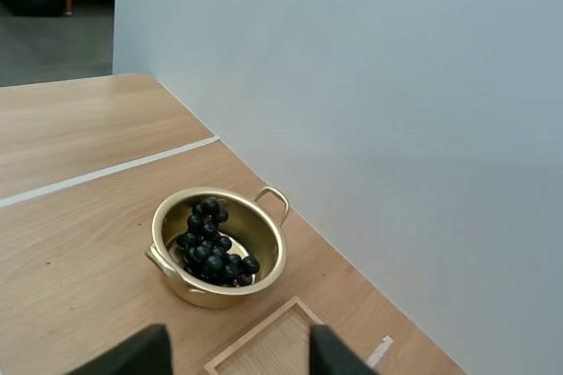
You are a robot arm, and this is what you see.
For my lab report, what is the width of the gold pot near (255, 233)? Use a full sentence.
Width-wise, the gold pot near (255, 233) comes in at 0.165 metres.
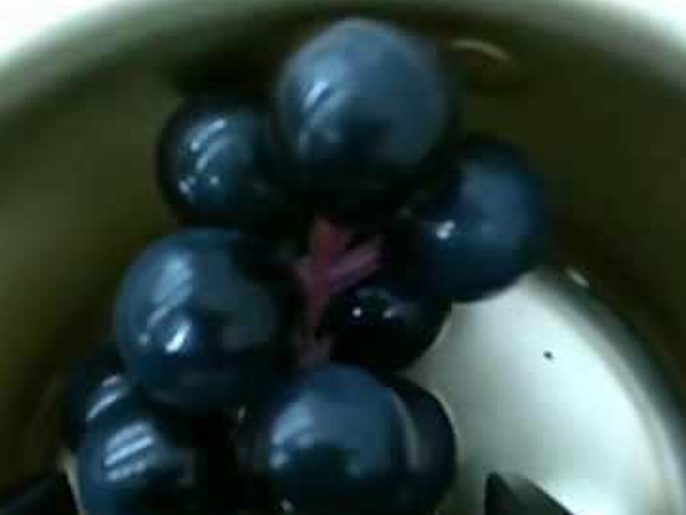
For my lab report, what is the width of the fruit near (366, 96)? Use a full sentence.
Width-wise, the fruit near (366, 96) comes in at 0.021 metres.
